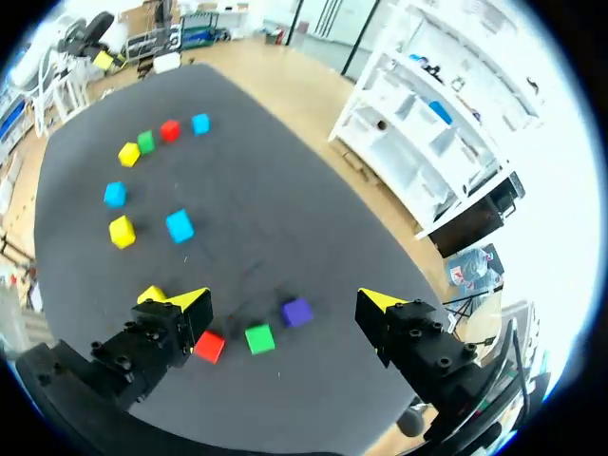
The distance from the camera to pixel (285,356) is 231 millimetres.
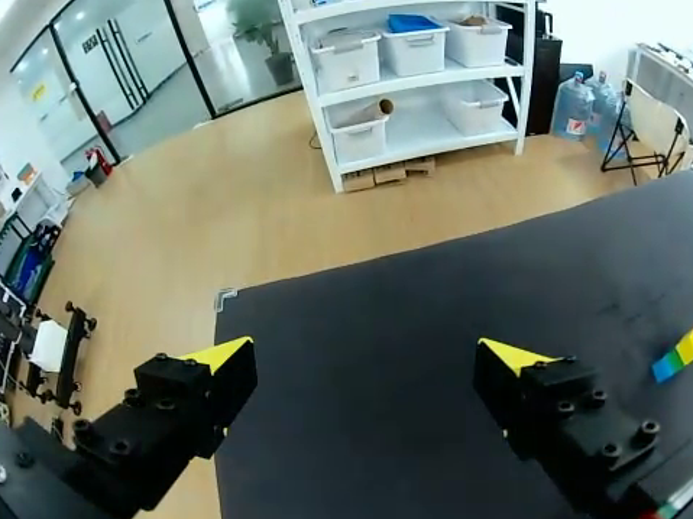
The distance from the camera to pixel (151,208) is 1928 millimetres.
